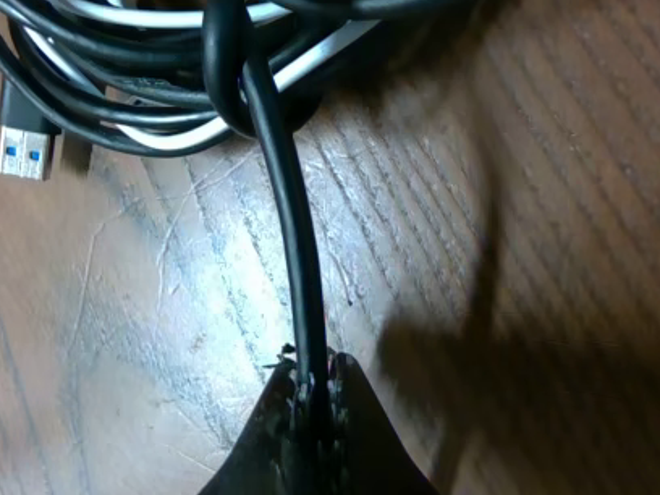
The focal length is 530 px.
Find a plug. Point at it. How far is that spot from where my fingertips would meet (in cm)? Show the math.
Where the fingertips would meet: at (304, 407), depth: about 9.5 cm
Plug: at (28, 130), depth: about 13.5 cm
Forward = object depth - fingertip depth = 13.5 - 9.5 = 4.0 cm
Right of the fingertips: about -7.1 cm
Down from the fingertips: about -5.7 cm
Total distance = sqrt(forward^2 + right^2 + down^2) = sqrt(4.0^2 + (-7.1)^2 + (-5.7)^2) = 9.9 cm
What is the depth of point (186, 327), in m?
0.13
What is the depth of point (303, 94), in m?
0.10
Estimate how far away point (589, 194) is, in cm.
9.2
